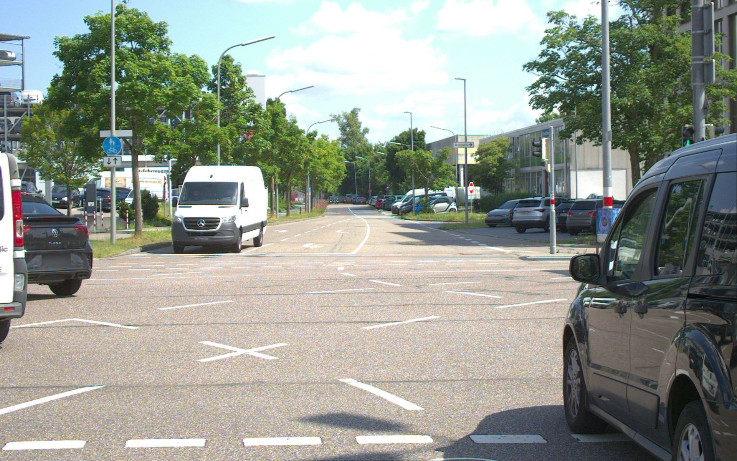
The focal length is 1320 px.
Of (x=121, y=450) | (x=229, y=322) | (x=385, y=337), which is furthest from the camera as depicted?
(x=229, y=322)

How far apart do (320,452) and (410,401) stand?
1890 millimetres

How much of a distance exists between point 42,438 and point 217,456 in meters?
1.23

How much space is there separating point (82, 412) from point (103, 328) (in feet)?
17.6

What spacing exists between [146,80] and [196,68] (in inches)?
116

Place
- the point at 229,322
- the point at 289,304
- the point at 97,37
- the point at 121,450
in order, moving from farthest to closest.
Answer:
1. the point at 97,37
2. the point at 289,304
3. the point at 229,322
4. the point at 121,450

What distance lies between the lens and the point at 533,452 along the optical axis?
7903 millimetres

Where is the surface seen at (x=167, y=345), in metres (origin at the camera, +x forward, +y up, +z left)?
(13.14, -1.19, 1.98)

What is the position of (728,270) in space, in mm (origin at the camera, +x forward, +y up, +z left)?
(5558, -186, -1532)

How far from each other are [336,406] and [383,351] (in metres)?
3.17

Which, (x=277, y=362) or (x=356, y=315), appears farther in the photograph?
(x=356, y=315)

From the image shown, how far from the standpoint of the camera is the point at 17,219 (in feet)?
40.6

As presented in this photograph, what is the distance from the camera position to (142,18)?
43.5 m

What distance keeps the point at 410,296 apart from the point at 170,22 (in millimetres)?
27224

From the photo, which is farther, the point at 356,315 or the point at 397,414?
the point at 356,315

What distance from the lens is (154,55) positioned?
43.6 meters

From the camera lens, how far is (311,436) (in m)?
8.40

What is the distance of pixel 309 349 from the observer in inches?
504

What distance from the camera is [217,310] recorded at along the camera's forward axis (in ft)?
54.9

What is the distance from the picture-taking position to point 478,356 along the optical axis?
12218 mm

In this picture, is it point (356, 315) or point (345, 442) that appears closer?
point (345, 442)

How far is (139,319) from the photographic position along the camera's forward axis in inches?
612

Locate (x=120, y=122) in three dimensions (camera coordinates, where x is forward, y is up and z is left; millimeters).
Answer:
(45156, 3508, 8441)
